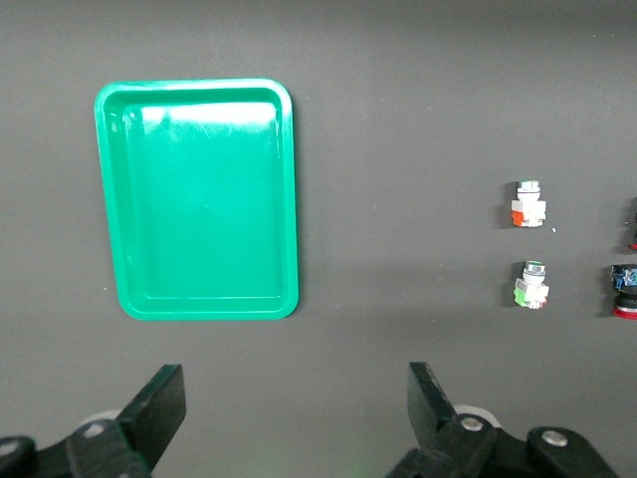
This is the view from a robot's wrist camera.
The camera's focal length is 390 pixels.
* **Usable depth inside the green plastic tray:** 28mm
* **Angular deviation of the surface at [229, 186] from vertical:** 90°
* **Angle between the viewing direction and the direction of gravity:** 11°
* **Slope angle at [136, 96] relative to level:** 53°
